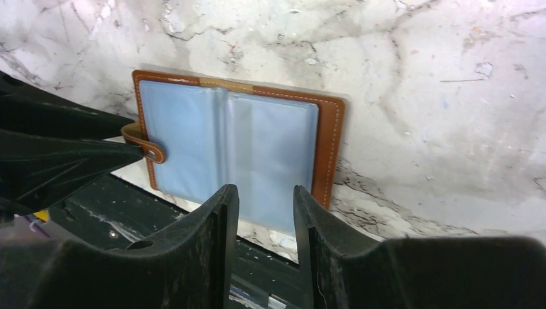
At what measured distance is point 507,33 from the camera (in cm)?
11.8

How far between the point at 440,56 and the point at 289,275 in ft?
0.620

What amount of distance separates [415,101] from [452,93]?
16mm

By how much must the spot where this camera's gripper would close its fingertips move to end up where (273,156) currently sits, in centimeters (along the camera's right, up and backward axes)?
(0.5, 1.8, -3.4)

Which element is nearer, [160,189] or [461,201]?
[461,201]

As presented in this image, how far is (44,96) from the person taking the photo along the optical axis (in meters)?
0.184

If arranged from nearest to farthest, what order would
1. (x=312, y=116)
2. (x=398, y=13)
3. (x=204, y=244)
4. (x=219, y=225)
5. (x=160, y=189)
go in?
(x=204, y=244) → (x=219, y=225) → (x=398, y=13) → (x=312, y=116) → (x=160, y=189)

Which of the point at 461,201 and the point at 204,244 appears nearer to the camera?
the point at 204,244

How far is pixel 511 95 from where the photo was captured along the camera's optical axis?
12.5 centimetres

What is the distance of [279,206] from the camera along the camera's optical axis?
0.198 metres

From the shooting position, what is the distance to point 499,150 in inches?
5.31

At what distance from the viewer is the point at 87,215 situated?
13.21 inches

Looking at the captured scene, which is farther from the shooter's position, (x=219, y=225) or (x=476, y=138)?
(x=476, y=138)

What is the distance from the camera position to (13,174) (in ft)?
0.568

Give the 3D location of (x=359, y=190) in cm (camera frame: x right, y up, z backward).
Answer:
(5.3, -2.2, -17.5)

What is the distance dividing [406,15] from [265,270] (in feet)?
0.691

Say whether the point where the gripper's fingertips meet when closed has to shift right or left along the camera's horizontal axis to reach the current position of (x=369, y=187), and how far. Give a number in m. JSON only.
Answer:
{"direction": "right", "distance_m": 0.063}

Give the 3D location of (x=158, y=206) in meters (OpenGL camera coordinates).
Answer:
(-0.115, -0.050, -0.274)

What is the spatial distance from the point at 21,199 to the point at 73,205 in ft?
0.597

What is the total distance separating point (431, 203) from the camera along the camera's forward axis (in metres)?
0.158

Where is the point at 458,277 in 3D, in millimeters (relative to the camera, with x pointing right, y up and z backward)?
(20, -13, -30)

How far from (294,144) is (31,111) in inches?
6.79

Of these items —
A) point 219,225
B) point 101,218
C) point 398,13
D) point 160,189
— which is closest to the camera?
point 219,225

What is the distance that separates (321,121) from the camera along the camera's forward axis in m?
0.166

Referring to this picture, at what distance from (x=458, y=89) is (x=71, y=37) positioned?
0.952ft

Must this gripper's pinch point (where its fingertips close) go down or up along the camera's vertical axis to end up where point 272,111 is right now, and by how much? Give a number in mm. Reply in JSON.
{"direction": "up", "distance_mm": 47}

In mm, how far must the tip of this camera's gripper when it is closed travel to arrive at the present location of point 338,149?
54
